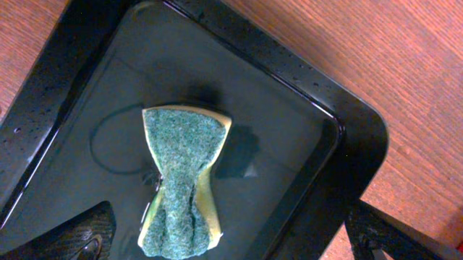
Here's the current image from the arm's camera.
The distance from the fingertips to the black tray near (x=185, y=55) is four inches.
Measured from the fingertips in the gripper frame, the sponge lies one inch left, one inch up and two inches forward.
